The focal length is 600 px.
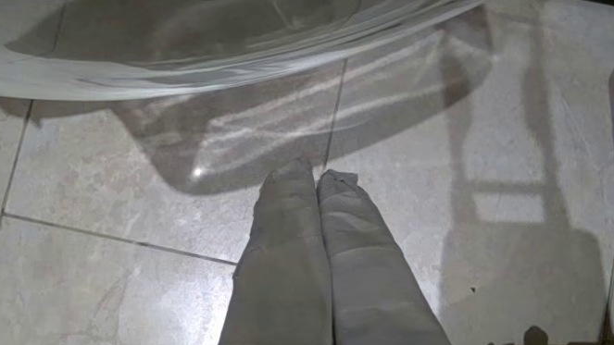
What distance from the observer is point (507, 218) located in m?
0.693

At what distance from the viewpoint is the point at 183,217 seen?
25.98 inches

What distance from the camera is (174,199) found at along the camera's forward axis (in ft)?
2.175

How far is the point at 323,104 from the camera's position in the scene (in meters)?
0.700

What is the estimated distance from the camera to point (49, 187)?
0.651 metres

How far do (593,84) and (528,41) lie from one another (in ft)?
0.294

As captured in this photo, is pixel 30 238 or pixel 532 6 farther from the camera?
pixel 532 6

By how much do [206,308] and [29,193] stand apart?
23.6cm

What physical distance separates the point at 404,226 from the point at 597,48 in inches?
12.33

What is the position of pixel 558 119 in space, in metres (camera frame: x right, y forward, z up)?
(0.286, 0.721, 0.059)

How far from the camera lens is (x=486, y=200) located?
0.695 meters

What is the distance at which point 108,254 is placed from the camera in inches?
25.37

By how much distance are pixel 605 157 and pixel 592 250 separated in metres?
0.108

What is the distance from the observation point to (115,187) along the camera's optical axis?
0.659m

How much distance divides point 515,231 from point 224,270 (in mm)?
328

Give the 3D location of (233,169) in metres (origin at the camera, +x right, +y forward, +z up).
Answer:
(-0.085, 0.676, 0.002)

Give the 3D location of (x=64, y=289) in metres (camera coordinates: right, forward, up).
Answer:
(-0.268, 0.632, -0.129)

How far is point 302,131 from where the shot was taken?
69.1 centimetres

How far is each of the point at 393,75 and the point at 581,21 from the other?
0.234 m

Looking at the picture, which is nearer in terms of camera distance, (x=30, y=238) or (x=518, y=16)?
(x=30, y=238)

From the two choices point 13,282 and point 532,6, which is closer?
point 13,282
